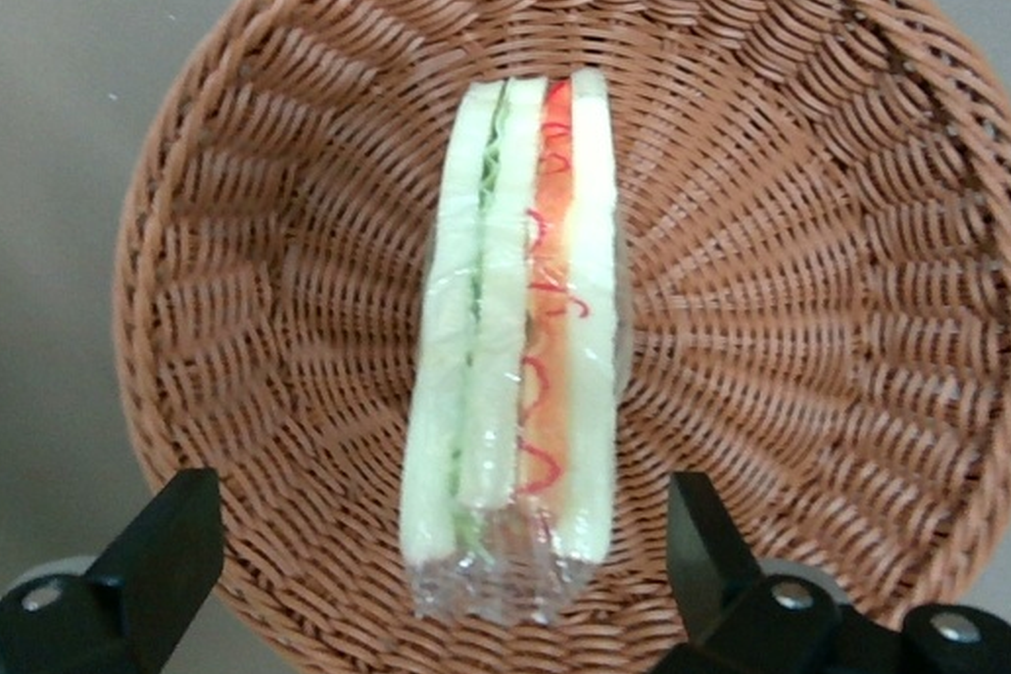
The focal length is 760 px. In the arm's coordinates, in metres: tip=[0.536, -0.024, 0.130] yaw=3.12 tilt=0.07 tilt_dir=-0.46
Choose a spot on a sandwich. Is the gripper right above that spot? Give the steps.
Sandwich: pixel (522, 347)
Going straight down, the gripper lands at: (455, 464)
Gap right in the picture ≈ 0.015 m
Gap up in the picture ≈ 0.022 m
Picture right, in the arm's axes = (cos(yaw), sin(yaw)) = (cos(3.12), sin(3.12)) = (-1.000, 0.022)
Picture up, in the arm's axes = (-sin(yaw), cos(yaw)) = (-0.022, -1.000)
Move = gap right * picture right + gap up * picture up = 0.015 * (-1.000, 0.022) + 0.022 * (-0.022, -1.000) = (-0.015, -0.022) m
Goal = tip + move = (0.536, -0.024) + (-0.015, -0.022) = (0.521, -0.046) m
Length of the move = sqrt((-0.015)^2 + (-0.022)^2) = 0.027 m
Lined up (within 0.02 m)? 0.027 >= 0.02, so no
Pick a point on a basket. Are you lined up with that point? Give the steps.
Basket: pixel (267, 151)
Going straight down, the gripper lands at: (455, 464)
Gap right in the picture ≈ -0.076 m
Gap up in the picture ≈ 0.068 m
Picture right, in the arm's axes = (cos(yaw), sin(yaw)) = (cos(3.12), sin(3.12)) = (-1.000, 0.022)
Picture up, in the arm's axes = (-sin(yaw), cos(yaw)) = (-0.022, -1.000)
Move = gap right * picture right + gap up * picture up = -0.076 * (-1.000, 0.022) + 0.068 * (-0.022, -1.000) = (0.075, -0.070) m
Goal = tip + move = (0.536, -0.024) + (0.075, -0.070) = (0.611, -0.094) m
Length of the move = sqrt(0.075^2 + (-0.070)^2) = 0.103 m
Lined up (within 0.02 m)? 0.103 >= 0.02, so no
